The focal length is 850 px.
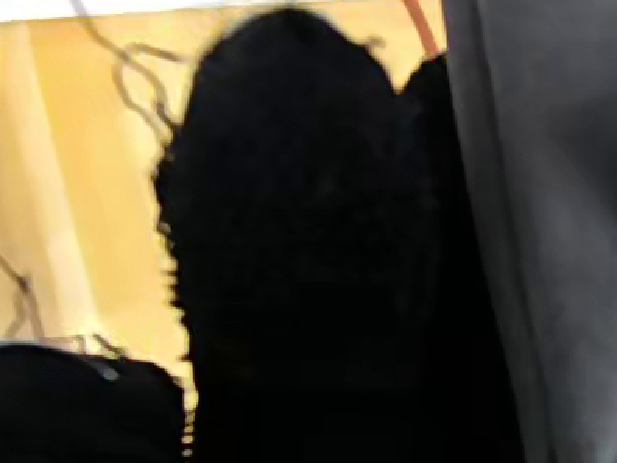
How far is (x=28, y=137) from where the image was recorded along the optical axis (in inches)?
20.06

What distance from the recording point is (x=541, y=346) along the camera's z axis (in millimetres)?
90

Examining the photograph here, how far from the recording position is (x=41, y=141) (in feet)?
1.677

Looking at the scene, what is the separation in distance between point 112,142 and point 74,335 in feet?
0.365

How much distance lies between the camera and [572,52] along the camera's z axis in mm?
91

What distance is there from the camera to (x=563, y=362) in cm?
8.9

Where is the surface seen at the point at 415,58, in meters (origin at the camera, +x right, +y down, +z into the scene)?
(0.074, -0.114, 0.586)

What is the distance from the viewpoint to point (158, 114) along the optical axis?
53.1cm

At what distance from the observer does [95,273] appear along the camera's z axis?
19.54 inches

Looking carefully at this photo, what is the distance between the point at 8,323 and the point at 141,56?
0.169 m

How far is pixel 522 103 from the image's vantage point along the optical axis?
0.298ft

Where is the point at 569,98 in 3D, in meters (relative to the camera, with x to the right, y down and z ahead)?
(0.028, -0.014, 0.091)

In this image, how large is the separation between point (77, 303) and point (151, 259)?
4.6 centimetres

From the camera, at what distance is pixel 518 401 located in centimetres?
9.1

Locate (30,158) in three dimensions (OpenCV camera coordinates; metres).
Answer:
(-0.143, -0.036, 0.507)
